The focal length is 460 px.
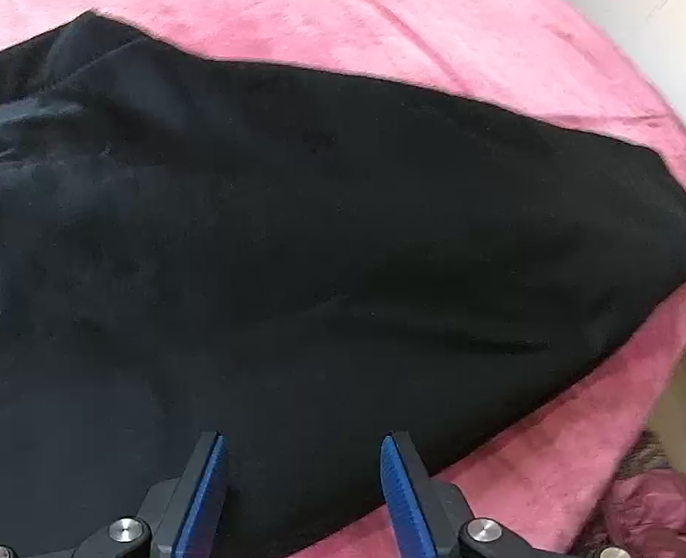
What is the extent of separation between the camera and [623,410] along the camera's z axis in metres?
0.26

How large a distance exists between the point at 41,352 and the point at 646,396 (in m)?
0.37

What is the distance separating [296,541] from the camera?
14.3 cm

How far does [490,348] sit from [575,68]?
548 mm

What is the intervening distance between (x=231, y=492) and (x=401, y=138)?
8.03 inches

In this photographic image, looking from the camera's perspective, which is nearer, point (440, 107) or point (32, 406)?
point (32, 406)

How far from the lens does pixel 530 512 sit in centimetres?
19.2

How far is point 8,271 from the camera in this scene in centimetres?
13.9

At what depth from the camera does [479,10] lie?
1.628 feet

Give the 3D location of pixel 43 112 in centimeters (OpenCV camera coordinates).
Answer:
(-13.7, -8.1, 17.1)

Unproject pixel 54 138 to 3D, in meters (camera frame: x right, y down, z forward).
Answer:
(-0.128, -0.067, 0.170)

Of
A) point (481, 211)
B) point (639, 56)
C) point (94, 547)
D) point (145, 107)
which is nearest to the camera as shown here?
point (94, 547)

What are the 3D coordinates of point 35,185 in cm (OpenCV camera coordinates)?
(-12.7, -4.2, 15.8)

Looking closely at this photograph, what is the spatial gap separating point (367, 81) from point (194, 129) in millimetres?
117

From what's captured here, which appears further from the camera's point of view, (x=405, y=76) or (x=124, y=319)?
(x=405, y=76)

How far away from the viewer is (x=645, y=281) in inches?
11.56

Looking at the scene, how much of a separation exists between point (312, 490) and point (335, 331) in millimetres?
65

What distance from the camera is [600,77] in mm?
607

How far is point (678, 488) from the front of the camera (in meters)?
0.28

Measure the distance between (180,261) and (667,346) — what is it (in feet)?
1.25

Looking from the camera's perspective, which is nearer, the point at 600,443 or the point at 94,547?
the point at 94,547

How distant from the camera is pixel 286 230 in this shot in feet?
0.65

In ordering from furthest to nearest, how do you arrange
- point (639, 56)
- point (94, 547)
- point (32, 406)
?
point (639, 56)
point (32, 406)
point (94, 547)
